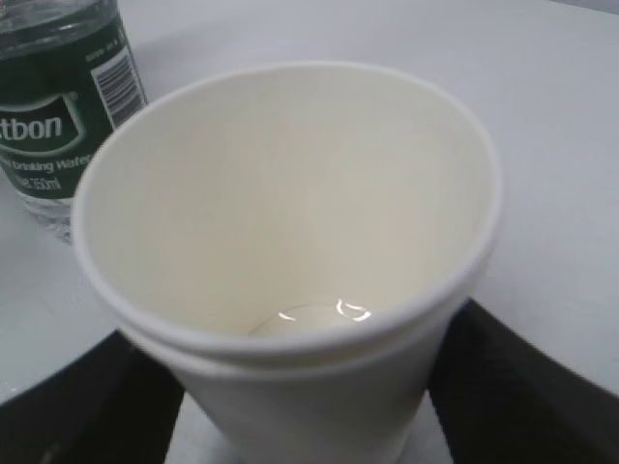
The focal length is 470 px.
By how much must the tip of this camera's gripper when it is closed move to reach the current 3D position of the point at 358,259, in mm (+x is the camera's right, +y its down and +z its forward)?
(14, -13, 11)

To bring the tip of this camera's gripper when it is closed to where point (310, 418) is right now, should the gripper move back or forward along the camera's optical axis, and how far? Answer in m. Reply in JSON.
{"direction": "back", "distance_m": 0.047}

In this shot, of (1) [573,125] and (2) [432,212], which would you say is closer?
(2) [432,212]

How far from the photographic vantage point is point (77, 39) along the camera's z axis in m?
0.147

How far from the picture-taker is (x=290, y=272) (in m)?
0.141

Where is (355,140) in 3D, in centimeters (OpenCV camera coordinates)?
(1.0, -1.7, 10.8)

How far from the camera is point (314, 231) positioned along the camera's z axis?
0.130m

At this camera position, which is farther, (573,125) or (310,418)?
(573,125)

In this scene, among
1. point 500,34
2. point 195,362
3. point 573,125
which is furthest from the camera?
point 500,34

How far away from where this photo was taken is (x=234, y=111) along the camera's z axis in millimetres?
105

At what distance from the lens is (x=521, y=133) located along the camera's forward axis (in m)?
0.235

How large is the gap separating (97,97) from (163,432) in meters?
0.111

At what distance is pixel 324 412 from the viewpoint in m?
0.073

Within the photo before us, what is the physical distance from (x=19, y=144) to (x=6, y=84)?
0.073 feet

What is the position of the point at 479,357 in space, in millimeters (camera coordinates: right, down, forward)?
(31, 26, 87)

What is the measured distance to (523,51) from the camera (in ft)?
0.994

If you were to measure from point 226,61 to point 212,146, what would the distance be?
0.239 meters

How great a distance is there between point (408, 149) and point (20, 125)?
127 mm

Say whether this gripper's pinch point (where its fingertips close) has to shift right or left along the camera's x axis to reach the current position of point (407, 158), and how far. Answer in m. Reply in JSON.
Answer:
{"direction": "right", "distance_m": 0.021}

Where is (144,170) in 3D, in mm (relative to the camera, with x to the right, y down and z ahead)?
(-33, -9, 93)

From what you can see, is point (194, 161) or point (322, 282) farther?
point (322, 282)

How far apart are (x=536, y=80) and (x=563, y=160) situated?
7.9cm

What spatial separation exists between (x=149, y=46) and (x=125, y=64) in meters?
0.208

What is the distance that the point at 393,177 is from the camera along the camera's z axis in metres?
0.106

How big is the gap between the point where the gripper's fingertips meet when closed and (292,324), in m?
0.028

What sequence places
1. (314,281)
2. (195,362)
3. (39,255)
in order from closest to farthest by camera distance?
1. (195,362)
2. (314,281)
3. (39,255)

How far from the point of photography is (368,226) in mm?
121
